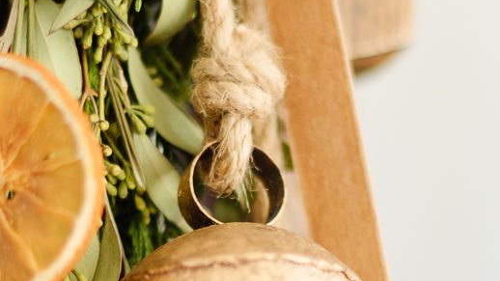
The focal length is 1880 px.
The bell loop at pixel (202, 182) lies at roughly 21.1 in from the camera.
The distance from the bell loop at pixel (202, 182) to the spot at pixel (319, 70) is 2.0 in.
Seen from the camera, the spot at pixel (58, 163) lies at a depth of 19.3 in.
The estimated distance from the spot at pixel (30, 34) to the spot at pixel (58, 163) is 2.5 in.
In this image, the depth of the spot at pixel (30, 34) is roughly 21.2 in.
